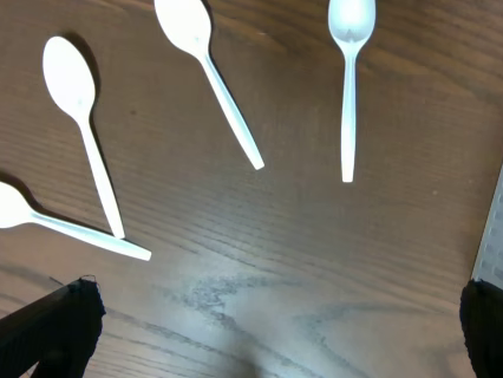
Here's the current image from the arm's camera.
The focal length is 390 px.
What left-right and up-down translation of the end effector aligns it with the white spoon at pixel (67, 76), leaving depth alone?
left by 168 millimeters, up by 2 millimeters
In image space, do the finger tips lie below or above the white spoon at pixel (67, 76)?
below
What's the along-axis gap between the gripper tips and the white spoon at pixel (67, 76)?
235 millimeters
